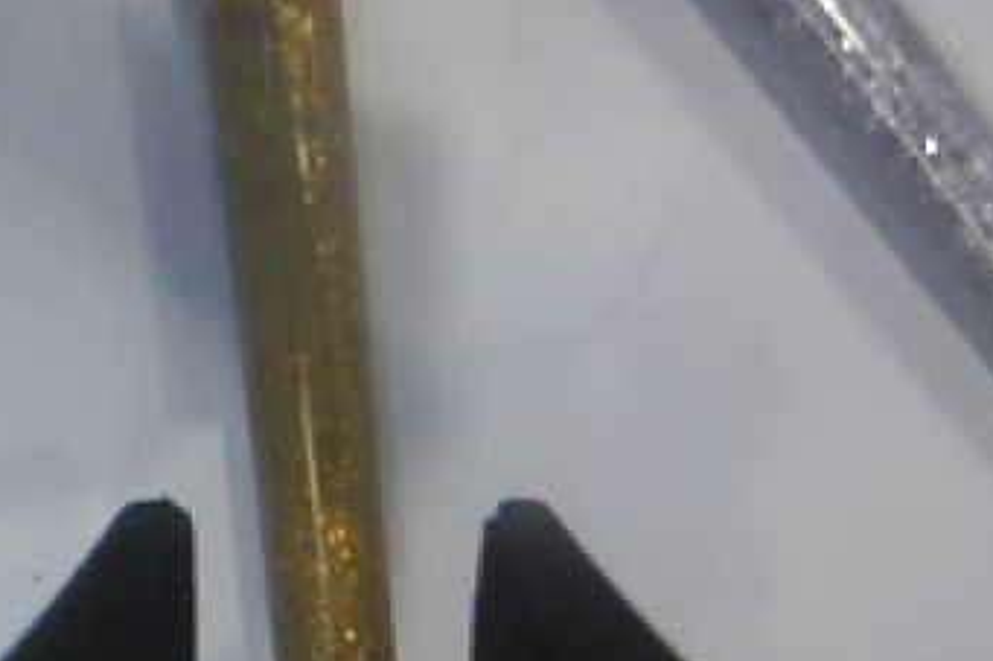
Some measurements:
Question: Give the along-axis distance from the fingertip plane to the gold glue. Reply in plain English.
Answer: The gripper's remaining advance to be level with the gold glue is 1.5in.

